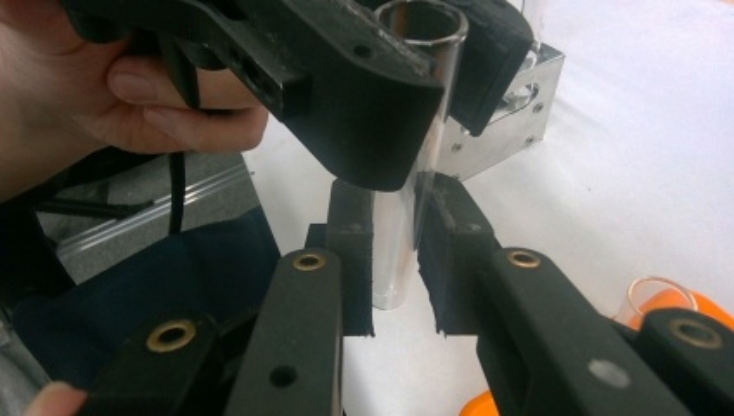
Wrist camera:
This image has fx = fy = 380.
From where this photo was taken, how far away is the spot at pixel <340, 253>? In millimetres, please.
I'd say 80 mm.
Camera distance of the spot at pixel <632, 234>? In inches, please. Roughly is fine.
It's 9 in away.
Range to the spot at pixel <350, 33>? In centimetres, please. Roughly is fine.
Somewhere near 6 cm.
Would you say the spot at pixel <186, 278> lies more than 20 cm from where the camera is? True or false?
True
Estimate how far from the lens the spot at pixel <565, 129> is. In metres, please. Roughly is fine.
The depth is 0.30 m.
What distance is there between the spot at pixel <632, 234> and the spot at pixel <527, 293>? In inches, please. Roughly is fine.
9 in or so.
